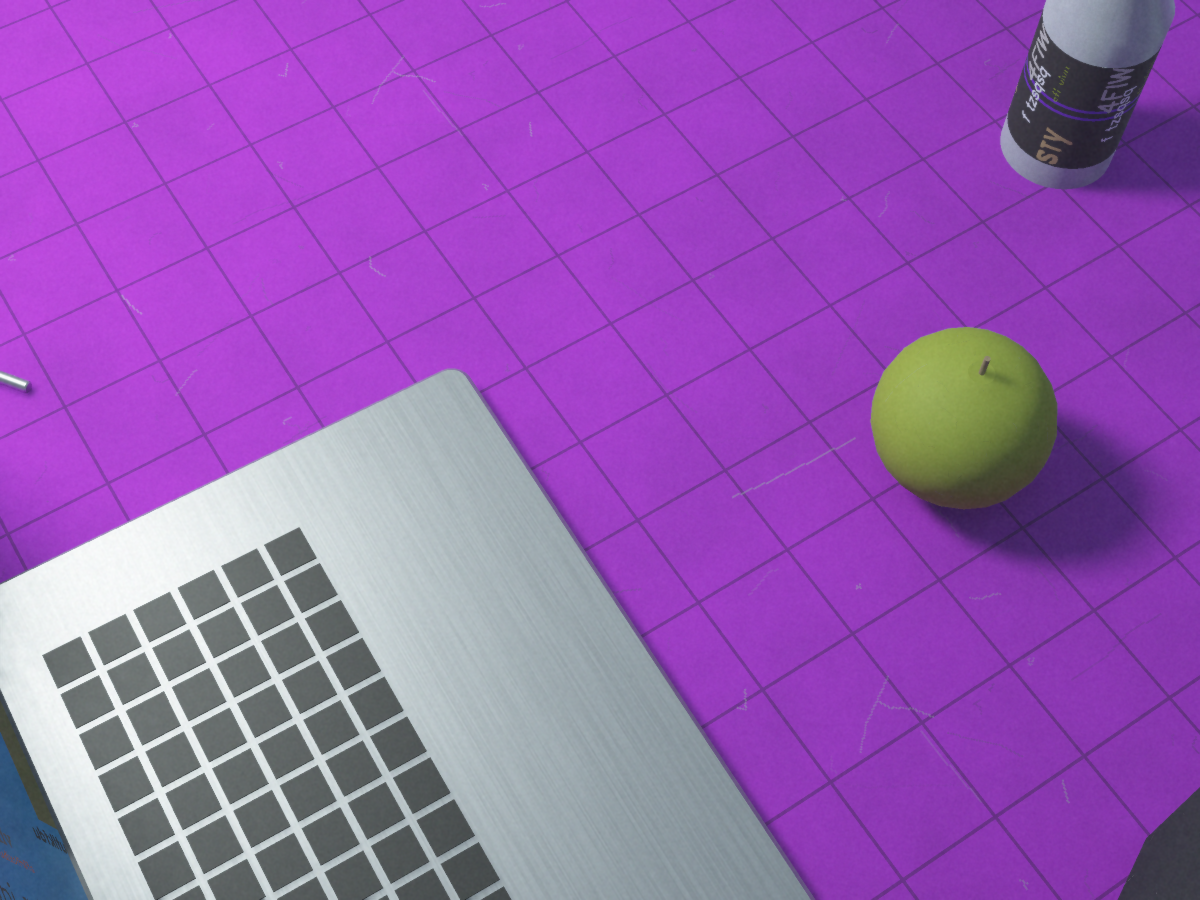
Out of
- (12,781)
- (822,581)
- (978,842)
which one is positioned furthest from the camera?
(822,581)

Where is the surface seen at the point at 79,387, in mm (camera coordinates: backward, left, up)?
(-710, 228, 27)

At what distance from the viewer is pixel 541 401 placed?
27.96 inches

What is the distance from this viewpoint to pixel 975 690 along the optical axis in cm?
64.6

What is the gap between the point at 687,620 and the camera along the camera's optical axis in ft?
2.16

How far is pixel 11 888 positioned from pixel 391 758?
0.15 metres

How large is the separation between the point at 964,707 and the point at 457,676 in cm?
20.1

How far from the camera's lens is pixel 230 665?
0.63 m

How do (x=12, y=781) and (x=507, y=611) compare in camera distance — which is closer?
(x=12, y=781)

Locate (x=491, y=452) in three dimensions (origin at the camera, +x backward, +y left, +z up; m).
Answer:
(-0.683, 0.046, -0.001)

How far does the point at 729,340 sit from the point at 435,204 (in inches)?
6.12

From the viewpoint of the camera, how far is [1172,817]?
23.00 inches

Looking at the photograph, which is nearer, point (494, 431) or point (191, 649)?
point (191, 649)

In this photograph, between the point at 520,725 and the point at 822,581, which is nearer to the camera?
the point at 520,725

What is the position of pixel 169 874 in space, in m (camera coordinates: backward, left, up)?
(-0.591, 0.157, -0.155)

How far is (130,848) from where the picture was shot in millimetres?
597

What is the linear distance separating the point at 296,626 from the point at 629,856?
6.28 inches

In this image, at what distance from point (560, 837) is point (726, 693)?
9.1cm

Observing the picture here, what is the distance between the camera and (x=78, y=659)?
0.63 metres

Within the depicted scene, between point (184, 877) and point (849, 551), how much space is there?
0.959 ft

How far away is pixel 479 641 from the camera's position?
0.64 meters

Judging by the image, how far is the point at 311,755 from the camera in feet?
2.02

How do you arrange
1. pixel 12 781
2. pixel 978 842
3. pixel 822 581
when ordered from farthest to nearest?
pixel 822 581 > pixel 978 842 > pixel 12 781
